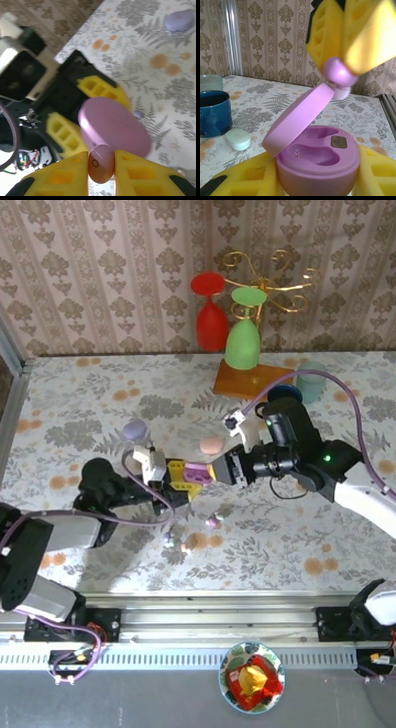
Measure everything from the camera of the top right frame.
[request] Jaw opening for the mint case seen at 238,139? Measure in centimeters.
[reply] 5.1 centimeters
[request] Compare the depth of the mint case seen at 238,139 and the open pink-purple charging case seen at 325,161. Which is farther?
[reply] The mint case
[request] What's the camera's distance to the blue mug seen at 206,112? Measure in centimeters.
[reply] 33.0 centimeters
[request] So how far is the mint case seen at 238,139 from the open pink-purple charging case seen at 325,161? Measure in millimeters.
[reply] 318 millimeters
